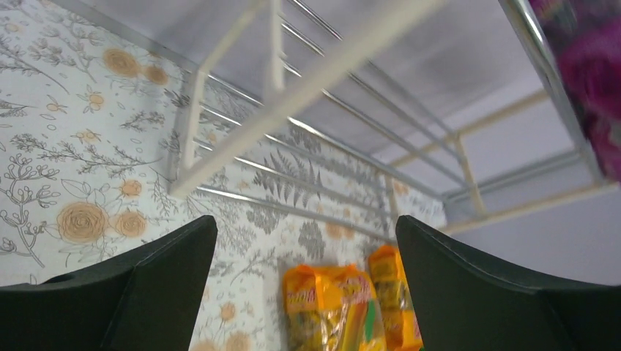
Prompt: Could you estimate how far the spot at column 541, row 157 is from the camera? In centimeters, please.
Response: 81.5 centimeters

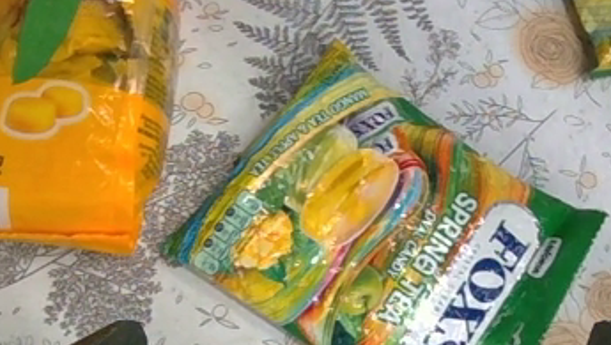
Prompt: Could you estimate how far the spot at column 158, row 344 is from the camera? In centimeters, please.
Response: 34.5 centimeters

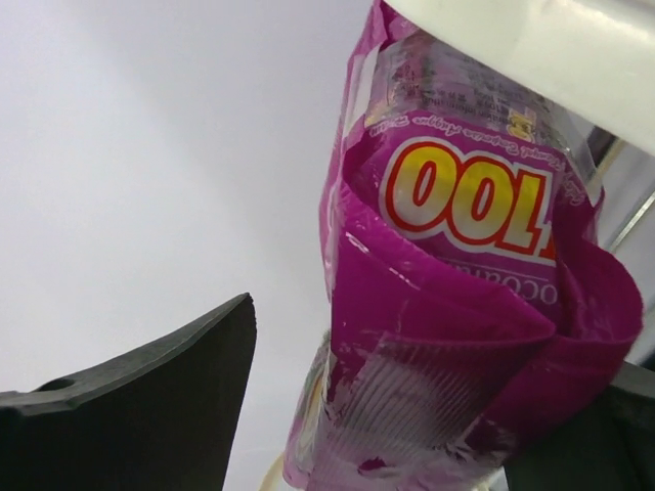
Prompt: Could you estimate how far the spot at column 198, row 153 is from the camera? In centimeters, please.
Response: 31.7 centimeters

